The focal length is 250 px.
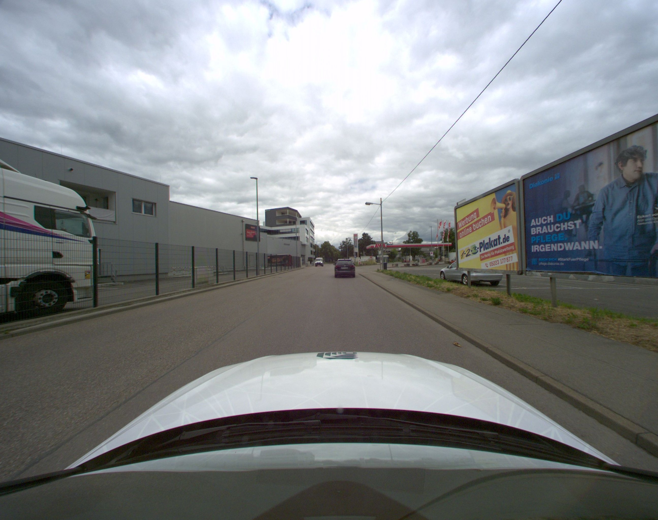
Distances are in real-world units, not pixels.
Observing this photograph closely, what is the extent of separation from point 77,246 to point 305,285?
9968 mm

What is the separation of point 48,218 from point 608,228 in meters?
13.2

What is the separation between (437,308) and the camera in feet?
23.2

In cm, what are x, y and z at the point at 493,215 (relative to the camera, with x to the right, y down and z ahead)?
(534, -143, 822)

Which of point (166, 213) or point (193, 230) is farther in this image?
point (193, 230)

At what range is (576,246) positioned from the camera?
5457 mm

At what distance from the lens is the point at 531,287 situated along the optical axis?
11.6 m

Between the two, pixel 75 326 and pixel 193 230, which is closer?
pixel 75 326

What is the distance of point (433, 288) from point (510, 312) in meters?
5.33

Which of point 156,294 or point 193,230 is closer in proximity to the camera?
point 156,294

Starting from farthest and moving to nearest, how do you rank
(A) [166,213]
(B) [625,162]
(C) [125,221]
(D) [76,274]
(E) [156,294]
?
(A) [166,213] > (C) [125,221] > (E) [156,294] > (D) [76,274] > (B) [625,162]

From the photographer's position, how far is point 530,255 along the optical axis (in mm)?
6767

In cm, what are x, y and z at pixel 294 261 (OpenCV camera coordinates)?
(-673, 56, 4279)

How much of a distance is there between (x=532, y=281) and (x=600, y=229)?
1200cm

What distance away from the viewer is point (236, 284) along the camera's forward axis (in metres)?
16.3

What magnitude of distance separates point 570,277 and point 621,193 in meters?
1.89

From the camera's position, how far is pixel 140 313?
734 centimetres

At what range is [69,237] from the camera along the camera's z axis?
7.20 metres

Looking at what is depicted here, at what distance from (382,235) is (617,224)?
2270 centimetres

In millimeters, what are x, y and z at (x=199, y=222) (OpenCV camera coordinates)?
(-19585, -5202, 36020)

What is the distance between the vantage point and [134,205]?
23.1 meters

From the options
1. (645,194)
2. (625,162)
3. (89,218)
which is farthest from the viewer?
(89,218)

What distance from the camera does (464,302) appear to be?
314 inches
